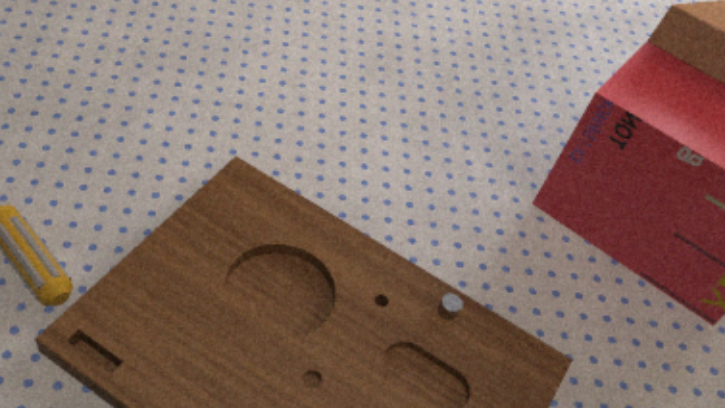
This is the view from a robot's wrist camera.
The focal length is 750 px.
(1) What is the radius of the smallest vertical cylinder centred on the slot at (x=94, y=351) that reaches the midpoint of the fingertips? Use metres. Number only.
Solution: 0.104
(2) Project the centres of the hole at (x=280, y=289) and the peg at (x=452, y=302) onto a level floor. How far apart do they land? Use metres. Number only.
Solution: 0.061
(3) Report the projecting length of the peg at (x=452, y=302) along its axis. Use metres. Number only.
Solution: 0.006
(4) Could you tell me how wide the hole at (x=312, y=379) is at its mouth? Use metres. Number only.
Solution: 0.007
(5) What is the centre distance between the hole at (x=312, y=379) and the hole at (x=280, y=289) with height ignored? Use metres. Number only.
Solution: 0.037
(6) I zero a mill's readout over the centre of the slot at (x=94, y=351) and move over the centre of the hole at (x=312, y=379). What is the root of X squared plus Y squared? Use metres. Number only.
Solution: 0.072
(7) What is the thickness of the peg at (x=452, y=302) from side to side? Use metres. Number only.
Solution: 0.008
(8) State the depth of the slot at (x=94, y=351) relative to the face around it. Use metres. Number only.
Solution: 0.007
